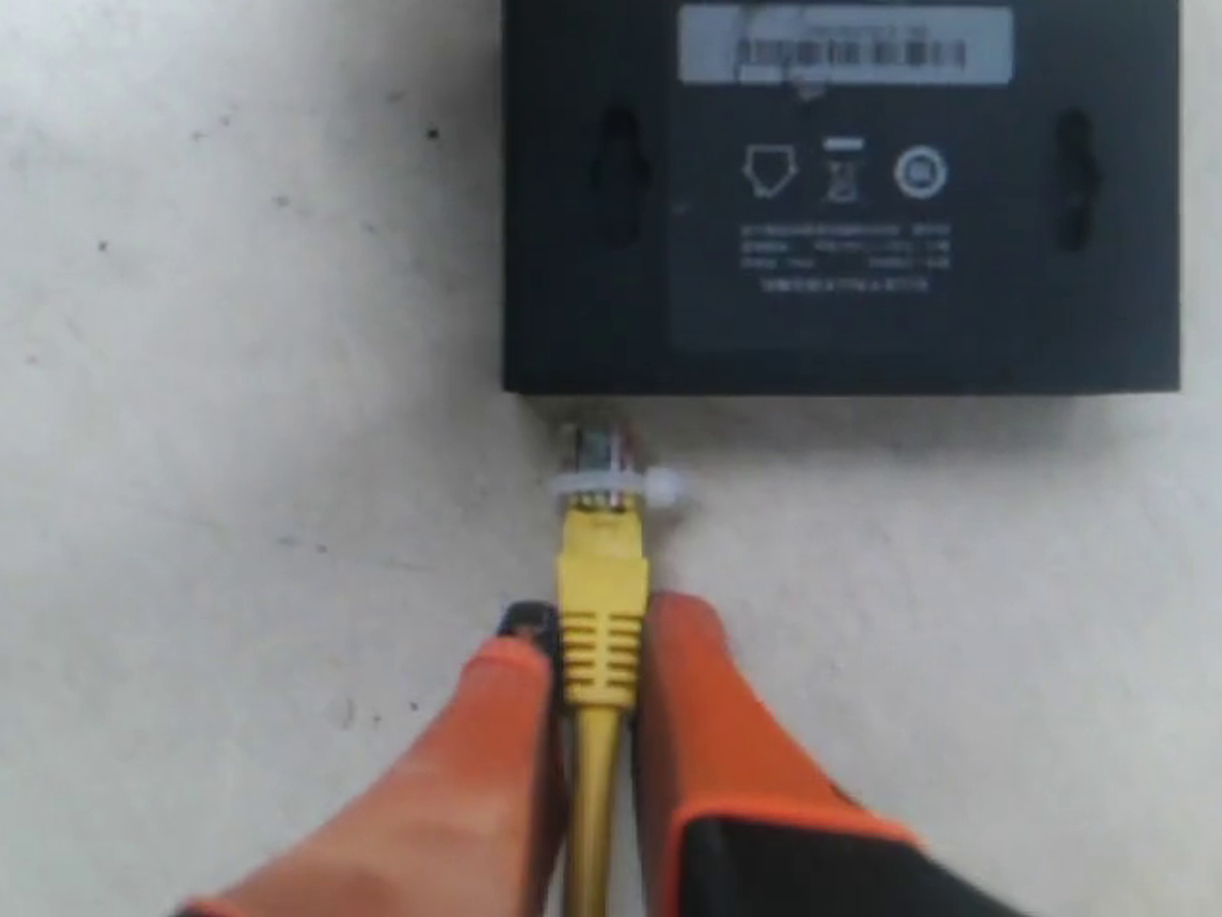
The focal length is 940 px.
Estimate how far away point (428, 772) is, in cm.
7.7
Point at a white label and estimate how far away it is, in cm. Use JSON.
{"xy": [732, 46], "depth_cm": 11.3}
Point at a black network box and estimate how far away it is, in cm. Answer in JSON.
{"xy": [787, 199], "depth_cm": 11.2}
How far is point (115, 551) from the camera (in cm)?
13.1
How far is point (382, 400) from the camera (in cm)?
13.3
